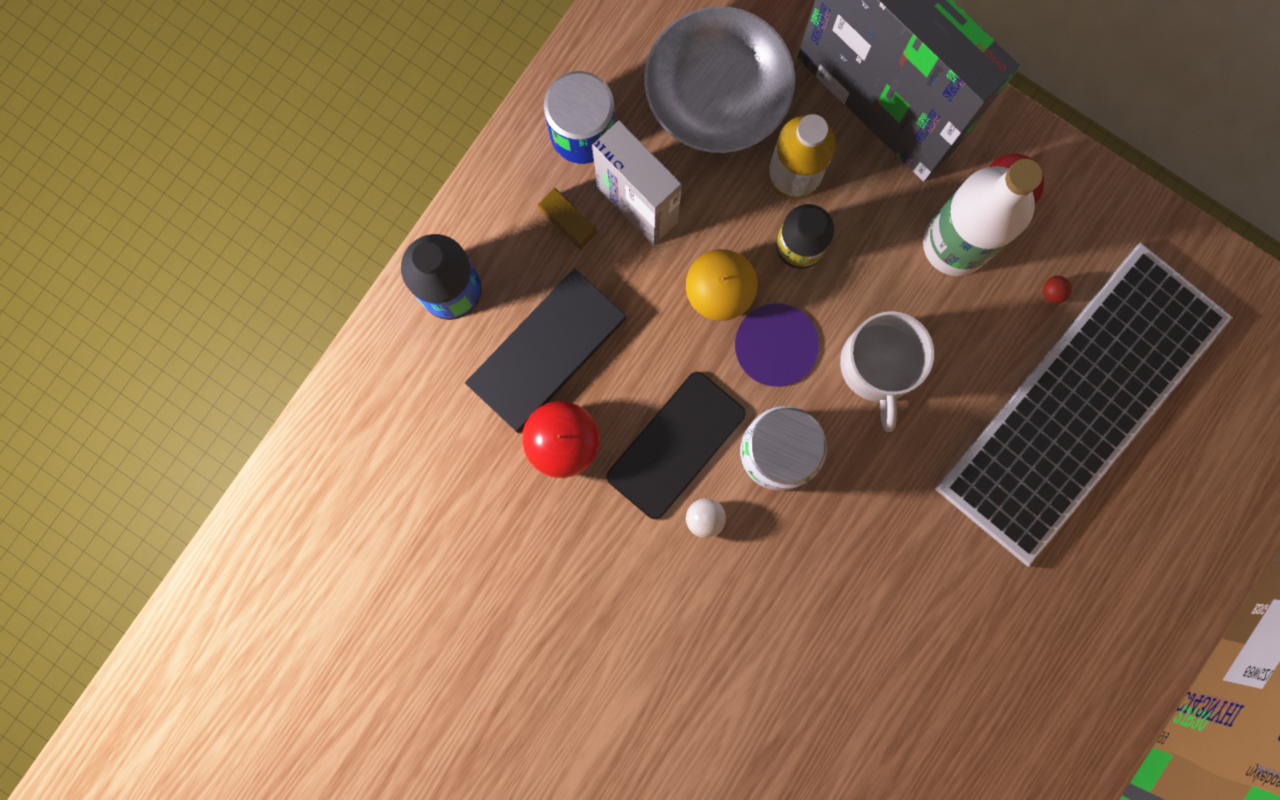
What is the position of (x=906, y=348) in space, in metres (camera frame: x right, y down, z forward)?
(0.295, -0.057, 1.652)

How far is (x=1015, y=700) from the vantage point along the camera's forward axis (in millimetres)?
1617

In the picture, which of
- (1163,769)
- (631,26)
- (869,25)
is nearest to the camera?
(869,25)

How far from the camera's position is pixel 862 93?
161.0 centimetres

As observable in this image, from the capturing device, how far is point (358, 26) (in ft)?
7.659

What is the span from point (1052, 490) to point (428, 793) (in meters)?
0.750

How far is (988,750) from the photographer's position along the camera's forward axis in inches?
63.45

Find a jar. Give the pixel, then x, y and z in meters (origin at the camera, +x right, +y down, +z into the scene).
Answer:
(783, 448), at (0.149, 0.050, 1.550)

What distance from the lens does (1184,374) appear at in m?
1.639

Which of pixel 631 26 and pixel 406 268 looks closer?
pixel 406 268

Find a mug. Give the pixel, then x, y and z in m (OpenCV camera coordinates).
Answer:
[887, 360], at (0.274, -0.044, 1.651)

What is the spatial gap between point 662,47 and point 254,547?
71.1 centimetres

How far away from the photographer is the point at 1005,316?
5.445 feet

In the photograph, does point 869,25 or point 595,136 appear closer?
point 869,25

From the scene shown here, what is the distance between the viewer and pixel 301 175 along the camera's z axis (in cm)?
231.1

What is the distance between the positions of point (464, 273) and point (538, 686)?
1.491 ft

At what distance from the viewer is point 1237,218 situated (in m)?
2.302

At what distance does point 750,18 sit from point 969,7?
2.317 ft

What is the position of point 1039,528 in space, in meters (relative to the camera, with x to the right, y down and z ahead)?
(0.433, 0.139, 1.619)
